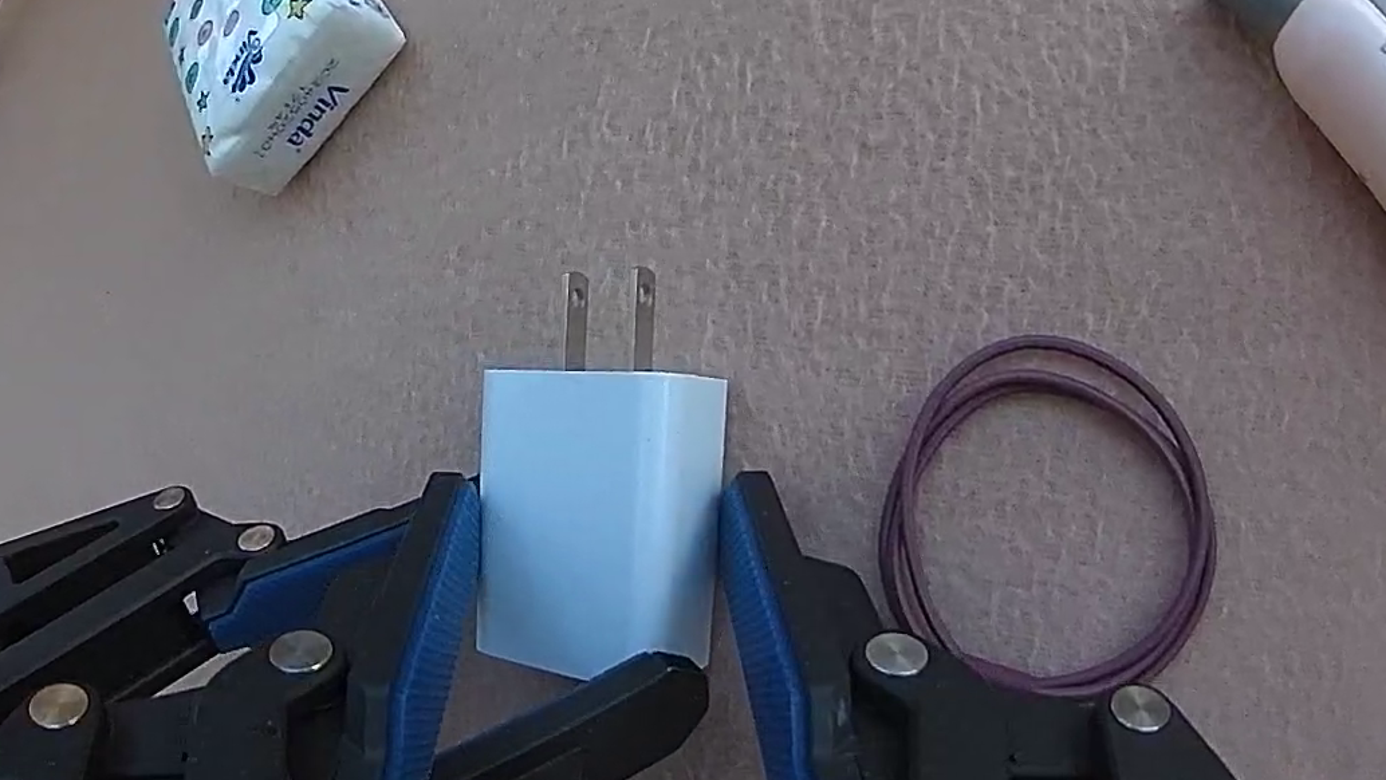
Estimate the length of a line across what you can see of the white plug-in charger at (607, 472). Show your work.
Real span: about 3.6 cm
Endpoints: (480, 468), (721, 477)
Span in pixels = sqrt((721 - 480)^2 + (477 - 468)^2) = 241 px
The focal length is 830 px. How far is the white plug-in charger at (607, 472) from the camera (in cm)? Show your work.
Distance from the camera = focal length * real span / span in pixels = 830 * 3.6 / 241 = 12.4 cm
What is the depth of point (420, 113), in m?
0.179
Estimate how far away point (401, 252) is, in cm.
17.4
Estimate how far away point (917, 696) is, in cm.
7.0
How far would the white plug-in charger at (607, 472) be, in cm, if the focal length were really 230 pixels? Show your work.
Distance from the camera = focal length * real span / span in pixels = 230 * 3.6 / 241 = 3.4 cm
